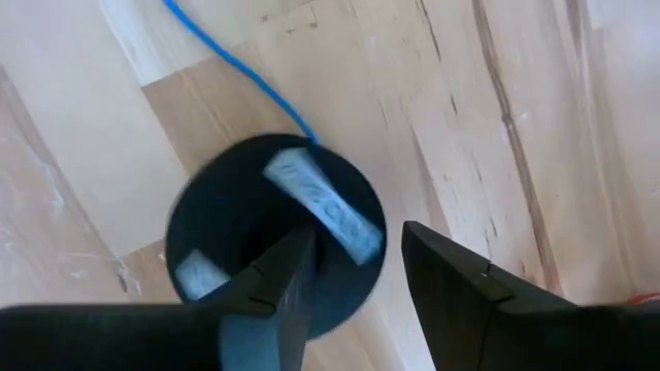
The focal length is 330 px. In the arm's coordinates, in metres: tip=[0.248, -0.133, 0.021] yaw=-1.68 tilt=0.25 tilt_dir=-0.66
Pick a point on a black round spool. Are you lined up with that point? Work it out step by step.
Black round spool: pixel (234, 214)
Where the gripper would land: (360, 237)
Error right in the image ~ -0.041 m
Error up in the image ~ 0.008 m
Image right, in the arm's axes = (cos(yaw), sin(yaw)) = (cos(-1.68), sin(-1.68)) = (-0.109, -0.994)
Image up, in the arm's axes = (-sin(yaw), cos(yaw)) = (0.994, -0.109)
Move = error right * image right + error up * image up = -0.041 * (-0.109, -0.994) + 0.008 * (0.994, -0.109) = (0.012, 0.040) m
New position = tip + move = (0.248, -0.133) + (0.012, 0.040) = (0.260, -0.093) m
Distance to move = sqrt(0.012**2 + 0.040**2) = 0.042 m
Lined up (within 0.02 m)? 0.042 >= 0.02, so no
